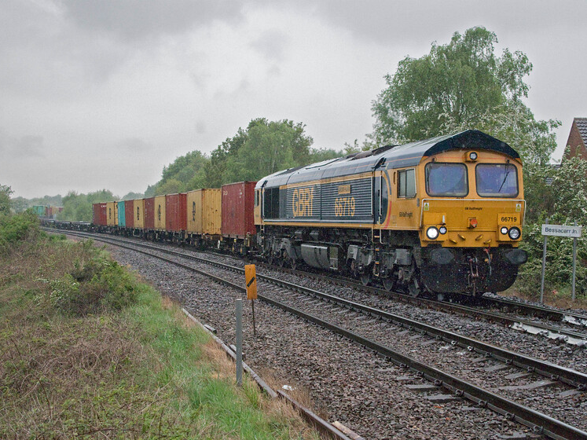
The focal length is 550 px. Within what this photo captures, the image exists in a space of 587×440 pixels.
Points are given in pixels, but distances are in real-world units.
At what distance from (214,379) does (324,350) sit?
228cm

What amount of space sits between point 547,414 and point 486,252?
6.40 metres

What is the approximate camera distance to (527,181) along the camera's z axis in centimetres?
1875

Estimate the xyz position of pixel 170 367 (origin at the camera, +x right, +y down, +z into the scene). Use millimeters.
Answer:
(-1654, 1976, 7468)

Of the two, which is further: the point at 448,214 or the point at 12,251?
the point at 12,251

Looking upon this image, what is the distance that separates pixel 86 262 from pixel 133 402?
10262mm

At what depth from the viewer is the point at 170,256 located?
27.4m

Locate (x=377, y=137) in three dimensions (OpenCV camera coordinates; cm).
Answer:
(670, -654, 4399)

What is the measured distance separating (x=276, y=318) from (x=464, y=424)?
6088 millimetres

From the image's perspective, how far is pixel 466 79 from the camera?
128ft

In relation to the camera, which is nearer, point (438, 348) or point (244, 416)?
point (244, 416)

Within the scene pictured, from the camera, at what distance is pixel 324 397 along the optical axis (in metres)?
6.41

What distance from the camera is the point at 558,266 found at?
16.1m

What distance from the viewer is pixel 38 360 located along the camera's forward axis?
790 centimetres

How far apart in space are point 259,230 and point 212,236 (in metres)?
7.59

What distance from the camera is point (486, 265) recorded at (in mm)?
11570

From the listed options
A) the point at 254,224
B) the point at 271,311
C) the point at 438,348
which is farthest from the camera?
the point at 254,224

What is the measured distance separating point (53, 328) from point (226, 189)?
17.5 metres

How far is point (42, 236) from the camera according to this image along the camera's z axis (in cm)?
3168

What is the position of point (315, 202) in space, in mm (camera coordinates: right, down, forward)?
(665, -533, 16708)

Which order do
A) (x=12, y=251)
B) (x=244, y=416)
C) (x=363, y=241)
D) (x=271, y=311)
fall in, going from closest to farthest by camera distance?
(x=244, y=416) < (x=271, y=311) < (x=363, y=241) < (x=12, y=251)

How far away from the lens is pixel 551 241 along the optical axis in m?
16.5

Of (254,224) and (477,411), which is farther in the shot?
(254,224)
